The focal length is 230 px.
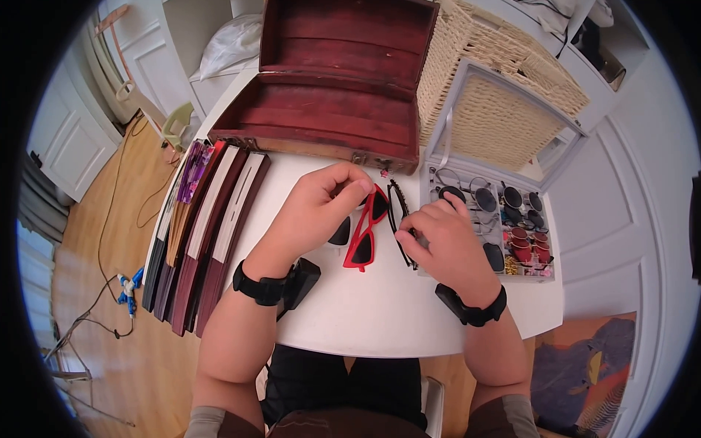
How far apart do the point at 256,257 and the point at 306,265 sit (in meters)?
0.07

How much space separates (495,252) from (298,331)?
346mm

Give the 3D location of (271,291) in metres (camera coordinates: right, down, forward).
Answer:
(-0.089, 0.079, 0.232)

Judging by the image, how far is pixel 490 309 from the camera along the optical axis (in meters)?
0.23

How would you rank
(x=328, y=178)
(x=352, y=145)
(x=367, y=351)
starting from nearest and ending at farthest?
(x=328, y=178)
(x=367, y=351)
(x=352, y=145)

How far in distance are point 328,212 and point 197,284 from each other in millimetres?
249

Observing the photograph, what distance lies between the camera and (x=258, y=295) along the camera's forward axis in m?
0.23

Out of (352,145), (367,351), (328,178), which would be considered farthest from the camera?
(352,145)

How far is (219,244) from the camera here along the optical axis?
0.31 m

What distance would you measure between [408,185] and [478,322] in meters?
0.26

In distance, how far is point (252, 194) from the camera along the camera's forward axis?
0.35m

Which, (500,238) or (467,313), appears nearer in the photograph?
(467,313)

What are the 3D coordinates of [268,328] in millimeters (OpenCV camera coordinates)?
(-105, 136, 247)

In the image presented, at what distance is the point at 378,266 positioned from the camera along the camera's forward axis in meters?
0.34

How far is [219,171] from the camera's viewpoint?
12.57 inches

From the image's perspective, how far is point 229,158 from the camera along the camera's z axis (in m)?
0.33

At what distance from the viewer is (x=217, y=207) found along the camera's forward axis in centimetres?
31.4

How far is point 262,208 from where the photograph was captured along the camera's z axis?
0.36m

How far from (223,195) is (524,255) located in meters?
0.54

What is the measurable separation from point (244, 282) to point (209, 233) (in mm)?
143

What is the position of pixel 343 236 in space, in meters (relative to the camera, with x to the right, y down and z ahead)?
(-0.011, 0.026, 0.346)

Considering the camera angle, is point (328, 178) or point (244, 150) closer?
point (328, 178)
